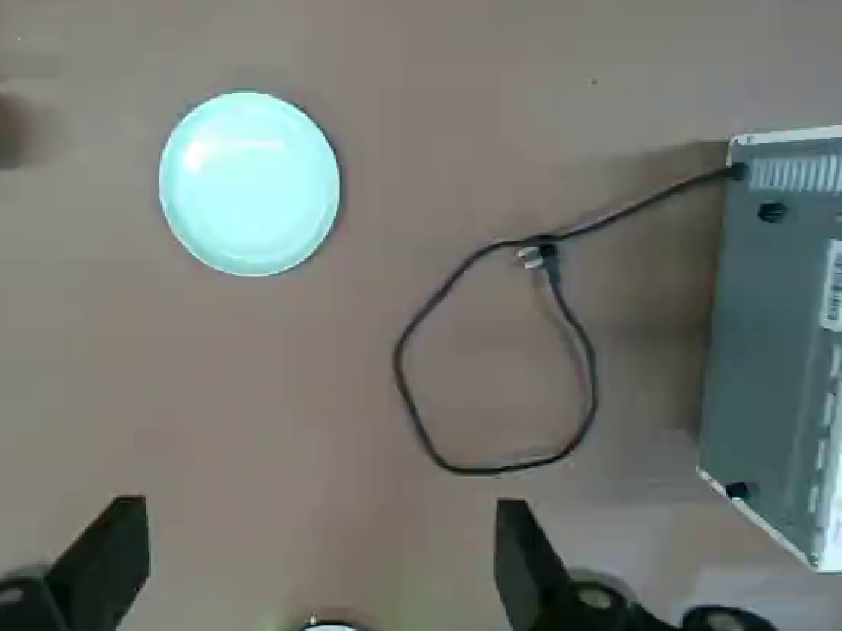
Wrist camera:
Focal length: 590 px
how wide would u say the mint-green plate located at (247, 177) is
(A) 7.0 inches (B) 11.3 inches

(A)

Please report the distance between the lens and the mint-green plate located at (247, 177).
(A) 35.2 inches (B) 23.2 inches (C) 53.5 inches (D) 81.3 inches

(B)

